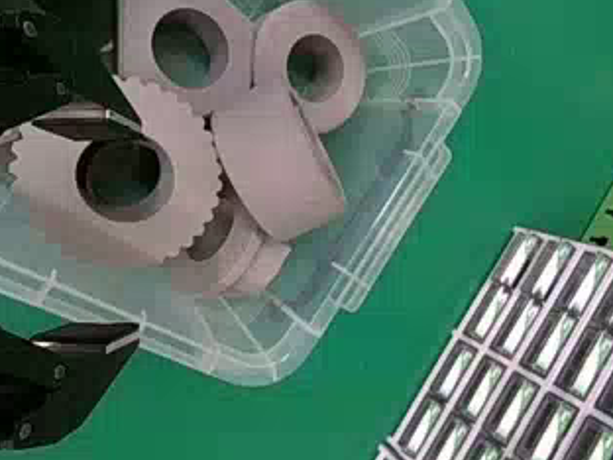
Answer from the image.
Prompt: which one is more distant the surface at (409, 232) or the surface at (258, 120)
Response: the surface at (409, 232)

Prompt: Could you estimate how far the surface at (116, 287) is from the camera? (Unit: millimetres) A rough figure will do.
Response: 239 mm

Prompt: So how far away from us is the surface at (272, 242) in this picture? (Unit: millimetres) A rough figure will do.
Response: 303 mm

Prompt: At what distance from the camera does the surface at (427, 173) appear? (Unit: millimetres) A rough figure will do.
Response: 291 mm

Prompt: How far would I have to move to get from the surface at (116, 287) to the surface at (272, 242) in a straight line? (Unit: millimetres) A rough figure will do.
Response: 106 mm

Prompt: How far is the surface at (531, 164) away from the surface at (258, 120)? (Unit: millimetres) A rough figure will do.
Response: 449 mm

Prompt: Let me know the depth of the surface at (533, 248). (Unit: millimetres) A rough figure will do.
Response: 518 mm

